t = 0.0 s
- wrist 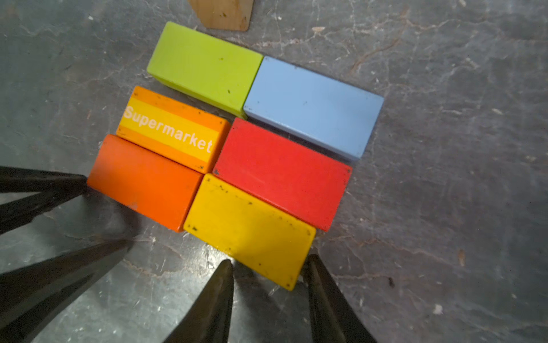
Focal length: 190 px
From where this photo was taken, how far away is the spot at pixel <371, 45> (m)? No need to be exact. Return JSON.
{"result_m": 0.10}
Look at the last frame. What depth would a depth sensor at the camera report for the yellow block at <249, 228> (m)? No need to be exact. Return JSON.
{"result_m": 0.09}
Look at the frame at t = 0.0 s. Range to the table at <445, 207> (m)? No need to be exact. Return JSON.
{"result_m": 0.09}
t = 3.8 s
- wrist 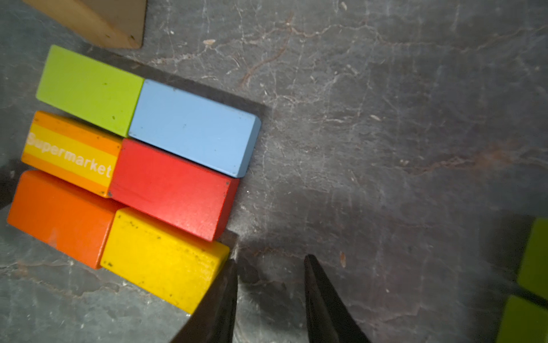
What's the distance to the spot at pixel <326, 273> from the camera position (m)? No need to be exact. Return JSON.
{"result_m": 0.10}
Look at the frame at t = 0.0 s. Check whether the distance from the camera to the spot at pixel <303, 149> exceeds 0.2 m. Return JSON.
{"result": false}
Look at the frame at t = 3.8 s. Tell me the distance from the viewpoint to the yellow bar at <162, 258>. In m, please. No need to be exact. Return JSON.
{"result_m": 0.09}
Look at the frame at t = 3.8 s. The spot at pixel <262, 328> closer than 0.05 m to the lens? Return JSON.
{"result": false}
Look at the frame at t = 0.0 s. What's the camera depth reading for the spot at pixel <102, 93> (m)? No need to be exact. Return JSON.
{"result_m": 0.13}
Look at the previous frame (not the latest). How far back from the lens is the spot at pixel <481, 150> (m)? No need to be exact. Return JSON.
{"result_m": 0.09}
